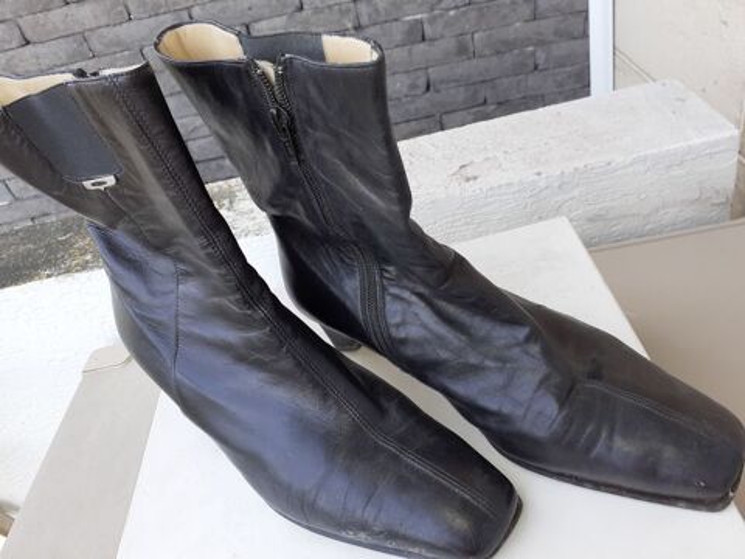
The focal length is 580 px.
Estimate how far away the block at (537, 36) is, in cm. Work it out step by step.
Edge pixels: (474, 43), (586, 25)
Physical span ≈ 21.6 cm
Apparent span = √((586 - 474)² + (43 - 25)²) = 113 px
Distance = focal length × physical span / apparent span = 580 × 21.6 / 113 = 110.9 cm
